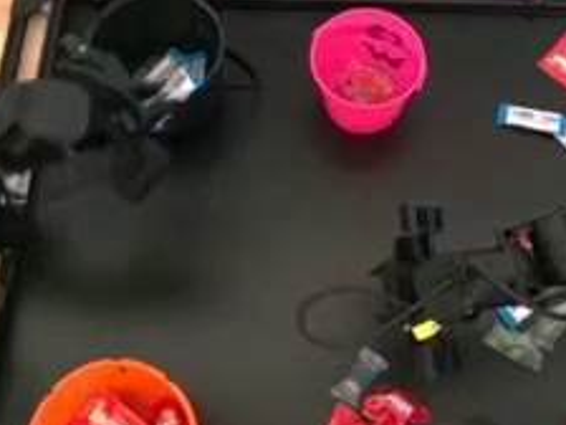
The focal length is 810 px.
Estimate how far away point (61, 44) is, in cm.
84.3
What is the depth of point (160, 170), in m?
0.804
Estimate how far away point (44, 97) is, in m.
0.704
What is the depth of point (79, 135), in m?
0.796
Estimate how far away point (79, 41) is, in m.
0.848
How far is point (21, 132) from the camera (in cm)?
69.8
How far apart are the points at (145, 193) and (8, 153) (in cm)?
14.4
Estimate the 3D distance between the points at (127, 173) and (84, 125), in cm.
6.6
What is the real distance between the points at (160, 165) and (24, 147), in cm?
13.6
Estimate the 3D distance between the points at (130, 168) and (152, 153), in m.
0.029
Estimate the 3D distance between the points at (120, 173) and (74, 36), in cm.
15.4
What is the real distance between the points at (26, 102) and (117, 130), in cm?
14.8
